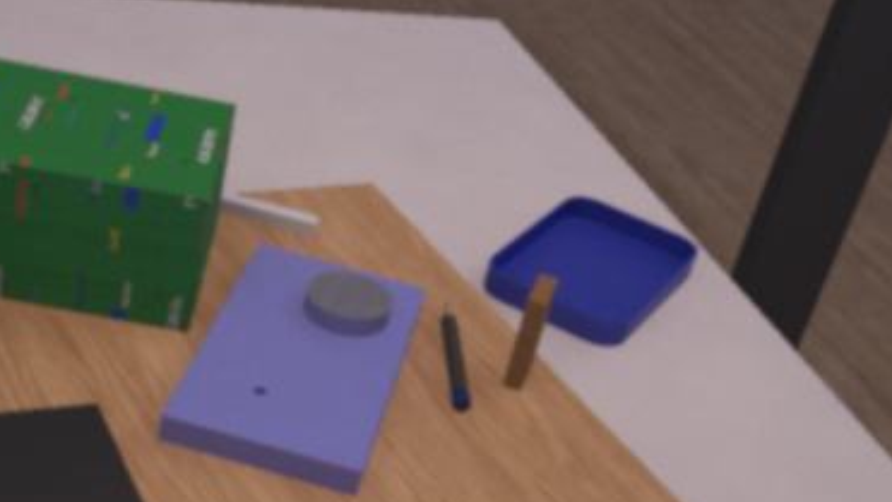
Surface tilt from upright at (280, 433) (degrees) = 89
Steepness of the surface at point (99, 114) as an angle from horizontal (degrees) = 0
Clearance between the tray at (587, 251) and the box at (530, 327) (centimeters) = 4.5
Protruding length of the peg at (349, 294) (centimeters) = 1.0
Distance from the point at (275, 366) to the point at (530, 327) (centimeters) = 12.2
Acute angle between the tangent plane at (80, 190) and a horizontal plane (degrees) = 89
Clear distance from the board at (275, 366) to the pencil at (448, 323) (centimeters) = 1.1
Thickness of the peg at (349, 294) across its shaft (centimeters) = 4.2
